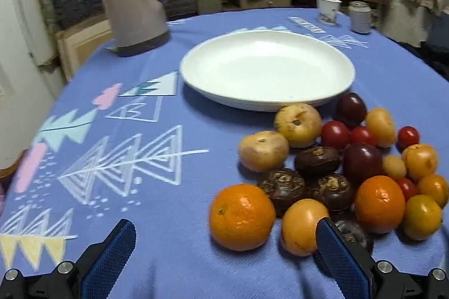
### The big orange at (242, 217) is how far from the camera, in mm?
Around 136 mm.

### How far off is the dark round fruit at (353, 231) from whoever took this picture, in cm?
Around 13.3 cm.

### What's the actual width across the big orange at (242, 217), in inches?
Around 1.8 in.

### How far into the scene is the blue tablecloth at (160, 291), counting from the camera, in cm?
Around 13.7 cm.

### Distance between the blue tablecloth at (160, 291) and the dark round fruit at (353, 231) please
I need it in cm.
Around 14.5 cm.

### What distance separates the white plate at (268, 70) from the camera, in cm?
Around 32.7 cm.

